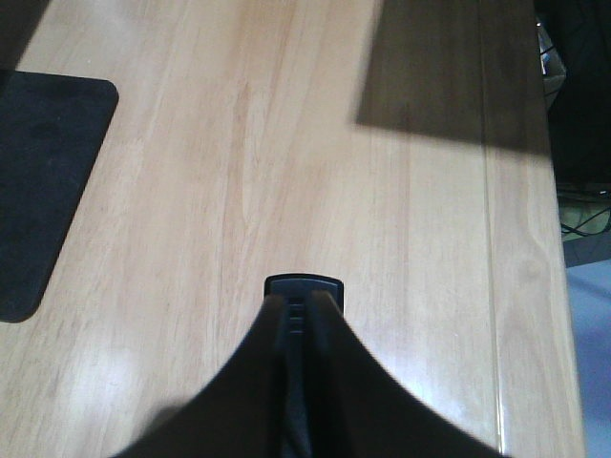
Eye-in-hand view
is the point at column 83, row 14 behind the point at column 57, row 322 depth-wise
(Y/N)

Y

The point at column 303, row 438 — depth? (Unit: inches) Just the number.

7.0

Where along the depth axis is the point at column 80, row 173, counting from the camera? (Unit: inches) Just the number.

11.9

What's the distance to the point at column 14, row 239 from the camera position? (Unit: inches) Just the number.

11.1

Quick sanity check: the point at column 546, row 215 more than 6 inches out from the camera? (Y/N)

Y

Estimate the true distance between the point at column 83, row 14 and the point at column 14, row 239. (Unit: inches) Just the number.

7.7

the depth at the point at column 435, row 321? (Unit: inches) Just the number.

10.1

